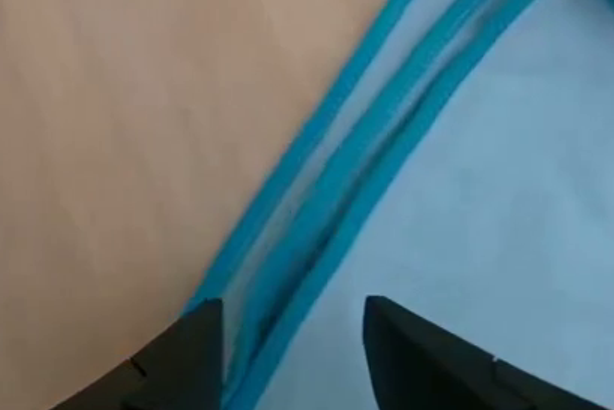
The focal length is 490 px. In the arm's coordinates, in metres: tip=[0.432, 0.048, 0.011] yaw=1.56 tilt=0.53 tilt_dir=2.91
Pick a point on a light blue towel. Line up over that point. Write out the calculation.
Light blue towel: pixel (529, 223)
Spot straight below the gripper: (274, 314)
Gap right in the image ≈ 0.082 m
Gap up in the image ≈ 0.027 m
Image right, in the arm's axes = (cos(yaw), sin(yaw)) = (cos(1.56), sin(1.56)) = (0.011, 1.000)
Image up, in the arm's axes = (-sin(yaw), cos(yaw)) = (-1.000, 0.011)
Move = gap right × image right + gap up × image up = 0.082 × (0.011, 1.000) + 0.027 × (-1.000, 0.011) = (-0.026, 0.082) m
Target = tip + move = (0.432, 0.048) + (-0.026, 0.082) = (0.406, 0.130) m
Distance to move = √((-0.026)² + 0.082²) = 0.086 m
Already lined up (within 0.02 m)? 0.086 ≥ 0.02, so no
